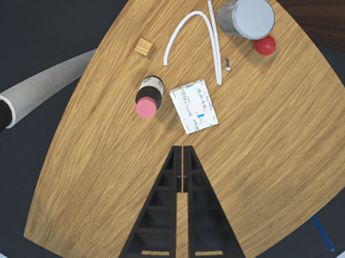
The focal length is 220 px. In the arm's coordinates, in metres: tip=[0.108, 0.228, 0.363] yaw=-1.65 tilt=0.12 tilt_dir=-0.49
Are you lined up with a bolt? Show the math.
Bolt: pixel (227, 64)
Going straight down, the gripper lands at: (175, 64)
Gap right in the image ≈ 0.101 m
Gap up in the image ≈ 0.004 m
Image right, in the arm's axes = (cos(yaw), sin(yaw)) = (cos(-1.65), sin(-1.65)) = (-0.079, -0.997)
Image up, in the arm's axes = (-sin(yaw), cos(yaw)) = (0.997, -0.079)
Move = gap right * image right + gap up * image up = 0.101 * (-0.079, -0.997) + 0.004 * (0.997, -0.079) = (-0.004, -0.101) m
Target = tip + move = (0.108, 0.228) + (-0.004, -0.101) = (0.104, 0.127) m
Distance to move = sqrt((-0.004)^2 + (-0.101)^2) = 0.101 m
Lined up (within 0.02 m)? 0.101 >= 0.02, so no
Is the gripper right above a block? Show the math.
Block: pixel (143, 46)
Going straight down, the gripper lands at: (175, 64)
Gap right in the image ≈ -0.057 m
Gap up in the image ≈ 0.041 m
Image right, in the arm's axes = (cos(yaw), sin(yaw)) = (cos(-1.65), sin(-1.65)) = (-0.079, -0.997)
Image up, in the arm's axes = (-sin(yaw), cos(yaw)) = (0.997, -0.079)
Move = gap right * image right + gap up * image up = -0.057 * (-0.079, -0.997) + 0.041 * (0.997, -0.079) = (0.045, 0.054) m
Target = tip + move = (0.108, 0.228) + (0.045, 0.054) = (0.153, 0.282) m
Distance to move = sqrt(0.045^2 + 0.054^2) = 0.070 m
Lined up (within 0.02 m)? 0.070 >= 0.02, so no
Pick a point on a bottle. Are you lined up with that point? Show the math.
Bottle: pixel (149, 96)
Going straight down, the gripper lands at: (175, 64)
Gap right in the image ≈ -0.042 m
Gap up in the image ≈ -0.029 m
Image right, in the arm's axes = (cos(yaw), sin(yaw)) = (cos(-1.65), sin(-1.65)) = (-0.079, -0.997)
Image up, in the arm's axes = (-sin(yaw), cos(yaw)) = (0.997, -0.079)
Move = gap right * image right + gap up * image up = -0.042 * (-0.079, -0.997) + (-0.029) * (0.997, -0.079) = (-0.026, 0.044) m
Target = tip + move = (0.108, 0.228) + (-0.026, 0.044) = (0.082, 0.272) m
Distance to move = sqrt((-0.026)^2 + 0.044^2) = 0.051 m
Lined up (within 0.02 m)? 0.051 >= 0.02, so no
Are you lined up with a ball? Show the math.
Ball: pixel (265, 45)
Going straight down, the gripper lands at: (175, 64)
Gap right in the image ≈ 0.162 m
Gap up in the image ≈ 0.051 m
Image right, in the arm's axes = (cos(yaw), sin(yaw)) = (cos(-1.65), sin(-1.65)) = (-0.079, -0.997)
Image up, in the arm's axes = (-sin(yaw), cos(yaw)) = (0.997, -0.079)
Move = gap right * image right + gap up * image up = 0.162 * (-0.079, -0.997) + 0.051 * (0.997, -0.079) = (0.038, -0.166) m
Target = tip + move = (0.108, 0.228) + (0.038, -0.166) = (0.146, 0.062) m
Distance to move = sqrt(0.038^2 + (-0.166)^2) = 0.170 m
Lined up (within 0.02 m)? 0.170 >= 0.02, so no
